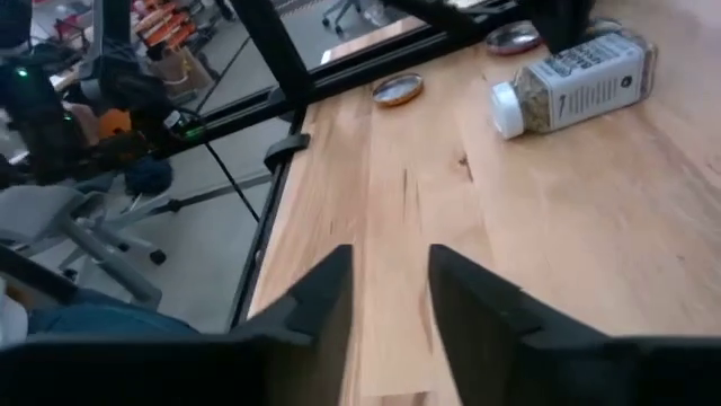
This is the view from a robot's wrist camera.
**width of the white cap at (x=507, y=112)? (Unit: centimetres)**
2.2 centimetres.

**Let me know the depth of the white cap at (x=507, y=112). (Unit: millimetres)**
287 millimetres.

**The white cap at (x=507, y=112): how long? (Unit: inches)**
1.7 inches.

